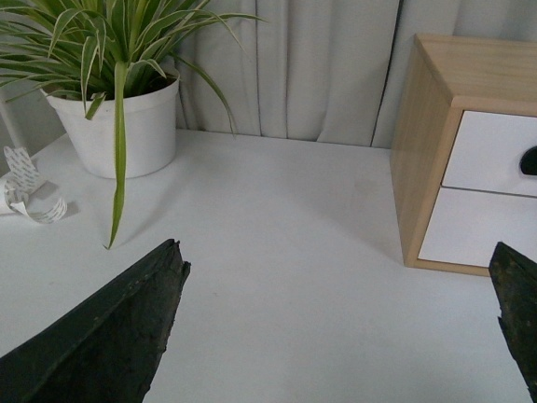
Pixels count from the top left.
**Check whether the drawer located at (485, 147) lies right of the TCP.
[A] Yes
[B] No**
A

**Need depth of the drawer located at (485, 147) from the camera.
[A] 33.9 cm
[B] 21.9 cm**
A

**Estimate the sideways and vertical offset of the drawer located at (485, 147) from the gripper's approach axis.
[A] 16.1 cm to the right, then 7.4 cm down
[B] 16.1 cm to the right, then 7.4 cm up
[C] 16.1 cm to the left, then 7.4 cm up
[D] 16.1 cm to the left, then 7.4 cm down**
A

